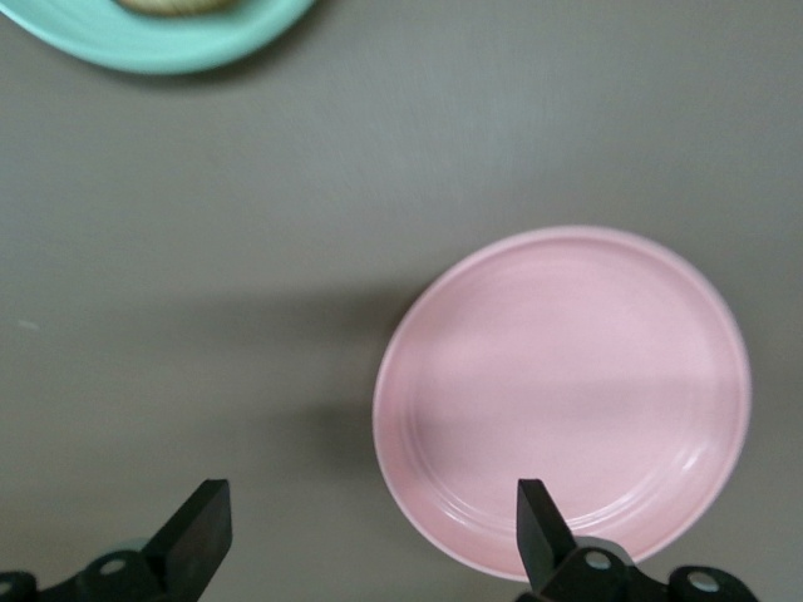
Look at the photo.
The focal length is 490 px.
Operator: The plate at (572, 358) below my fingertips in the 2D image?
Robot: No.
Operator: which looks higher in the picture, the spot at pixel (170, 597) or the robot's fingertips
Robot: The robot's fingertips are higher in the picture.
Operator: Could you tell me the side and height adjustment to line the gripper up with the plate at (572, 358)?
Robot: It needs 10.3 centimetres to the right and 2.4 centimetres up.
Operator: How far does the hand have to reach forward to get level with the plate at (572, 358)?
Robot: Something like 10.8 centimetres.
